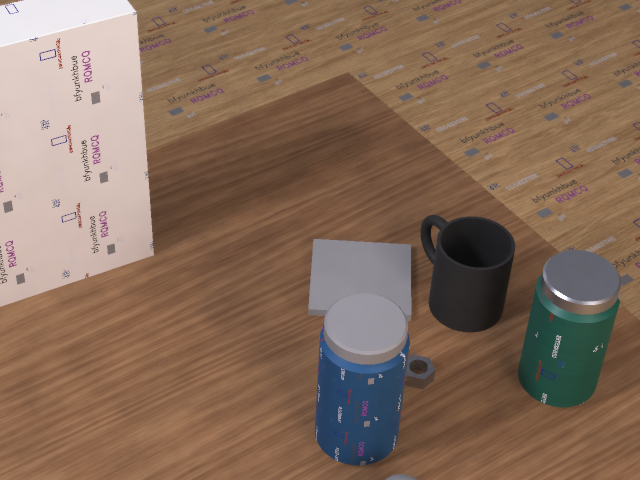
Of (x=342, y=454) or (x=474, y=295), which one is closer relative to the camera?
(x=342, y=454)

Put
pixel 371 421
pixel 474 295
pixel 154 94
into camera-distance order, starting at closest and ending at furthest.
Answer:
pixel 371 421 < pixel 474 295 < pixel 154 94

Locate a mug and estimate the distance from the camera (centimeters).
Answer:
[463, 285], 113.3 centimeters

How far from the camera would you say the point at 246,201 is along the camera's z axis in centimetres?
129.0

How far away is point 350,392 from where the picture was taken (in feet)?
3.249

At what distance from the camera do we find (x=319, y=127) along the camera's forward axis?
138.1 centimetres

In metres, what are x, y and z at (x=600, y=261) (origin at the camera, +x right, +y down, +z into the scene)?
(0.229, 0.018, 1.055)

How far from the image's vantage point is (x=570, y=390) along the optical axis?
1088 millimetres

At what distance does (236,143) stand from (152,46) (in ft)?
4.006

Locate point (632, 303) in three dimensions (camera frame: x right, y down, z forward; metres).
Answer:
(0.498, 0.101, 2.056)

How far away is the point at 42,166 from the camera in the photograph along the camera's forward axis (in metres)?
1.094

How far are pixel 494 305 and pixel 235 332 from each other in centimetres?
23.4

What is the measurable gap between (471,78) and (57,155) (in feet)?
4.922

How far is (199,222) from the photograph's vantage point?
1.265 meters

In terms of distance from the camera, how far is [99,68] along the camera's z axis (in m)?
1.058

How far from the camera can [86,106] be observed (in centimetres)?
107.6

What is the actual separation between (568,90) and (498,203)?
122.6 cm

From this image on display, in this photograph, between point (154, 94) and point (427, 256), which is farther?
point (154, 94)

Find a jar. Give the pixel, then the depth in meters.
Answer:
(361, 378), 0.977 meters
